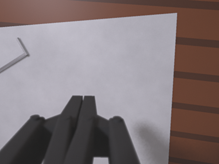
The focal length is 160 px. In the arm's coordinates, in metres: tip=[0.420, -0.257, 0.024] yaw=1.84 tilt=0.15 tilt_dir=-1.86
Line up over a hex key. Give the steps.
Hex key: pixel (13, 60)
Spot straight below the gripper: (99, 82)
Offset right in the image ≈ -0.126 m
Offset up in the image ≈ 0.029 m
Image right, in the arm's axes = (cos(yaw), sin(yaw)) = (cos(1.84), sin(1.84)) = (-0.266, 0.964)
Image up, in the arm's axes = (-sin(yaw), cos(yaw)) = (-0.964, -0.266)
Move = offset right × image right + offset up × image up = -0.126 × (-0.266, 0.964) + 0.029 × (-0.964, -0.266) = (0.006, -0.129) m
Target = tip + move = (0.420, -0.257) + (0.006, -0.129) = (0.426, -0.386) m
Length of the move = √(0.006² + (-0.129)²) = 0.129 m
Already lined up (within 0.02 m)? 0.129 ≥ 0.02, so no
